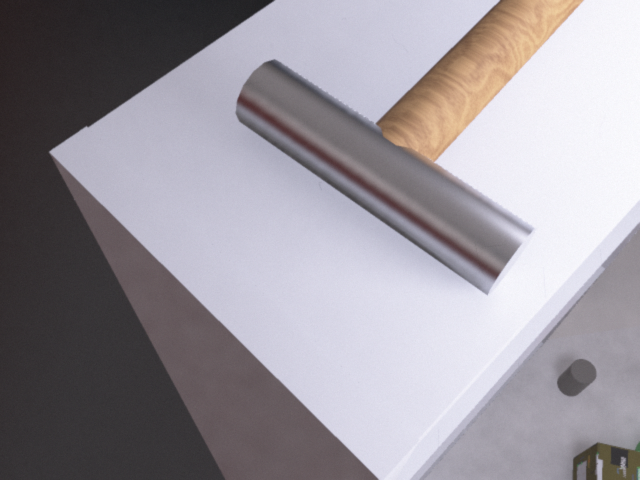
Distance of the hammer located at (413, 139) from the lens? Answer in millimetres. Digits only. 237
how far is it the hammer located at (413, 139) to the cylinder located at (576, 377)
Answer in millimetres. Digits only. 723
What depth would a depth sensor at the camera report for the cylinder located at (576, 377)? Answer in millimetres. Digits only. 868
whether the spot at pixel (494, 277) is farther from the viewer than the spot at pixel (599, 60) No.
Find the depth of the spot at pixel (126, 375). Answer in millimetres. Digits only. 1649
